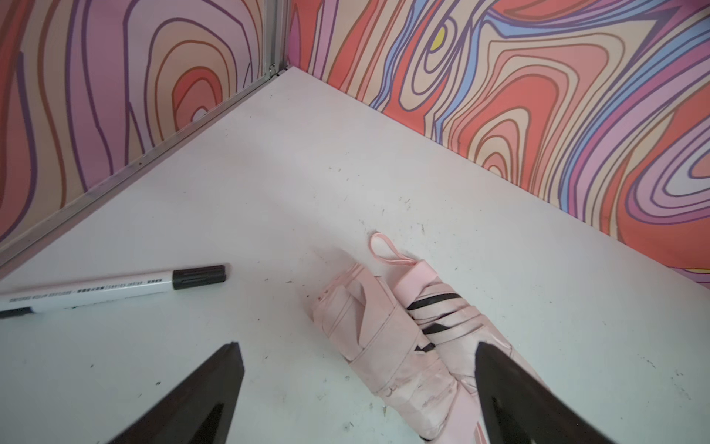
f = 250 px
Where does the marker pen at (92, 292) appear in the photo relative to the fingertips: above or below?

above

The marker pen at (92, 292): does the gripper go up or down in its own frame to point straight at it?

down

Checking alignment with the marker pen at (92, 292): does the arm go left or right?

left

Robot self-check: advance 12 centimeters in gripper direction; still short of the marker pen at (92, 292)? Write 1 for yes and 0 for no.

0

